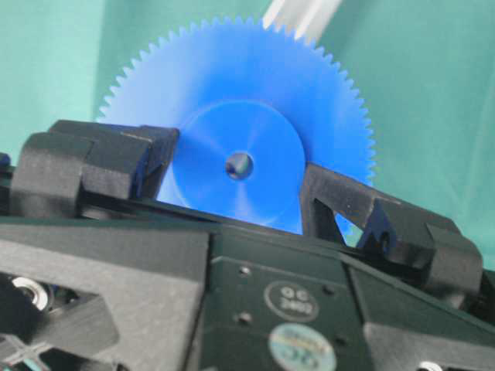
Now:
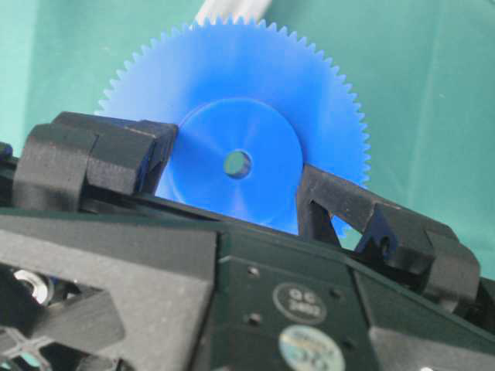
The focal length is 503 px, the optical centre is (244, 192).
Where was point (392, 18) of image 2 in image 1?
[451, 14]
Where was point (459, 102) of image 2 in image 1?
out of view
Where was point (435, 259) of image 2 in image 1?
moved
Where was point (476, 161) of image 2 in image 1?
out of view
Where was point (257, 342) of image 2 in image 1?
on the gripper
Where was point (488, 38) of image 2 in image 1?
out of view
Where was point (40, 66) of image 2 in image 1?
[97, 52]
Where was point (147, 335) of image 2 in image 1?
moved
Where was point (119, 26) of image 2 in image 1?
[177, 14]
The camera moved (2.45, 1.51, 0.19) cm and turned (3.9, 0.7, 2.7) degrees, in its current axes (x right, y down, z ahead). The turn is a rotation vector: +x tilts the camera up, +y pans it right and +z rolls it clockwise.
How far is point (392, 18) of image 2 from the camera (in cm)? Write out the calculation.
Match in image 1: (451, 14)
Lens distortion: small
Corrected for the turn = (451, 14) rotated by (-3.9, -0.7, -2.7) degrees = (432, 43)
Shift in x = 432 − 392 = 40 px
Pixels from centre = 432 − 244 = 188 px
Depth = (focal length × move right − pixels from centre × move ahead) / shift = (503 × 2.45 − 188 × 0.19) / 40 = (1232.35 − 35.72) / 40 = 1196.63 / 40 = 29.9 cm
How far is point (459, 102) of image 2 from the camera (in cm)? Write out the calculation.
Match in image 1: out of view, so can't triangulate
Depth ≈ 31.6 cm
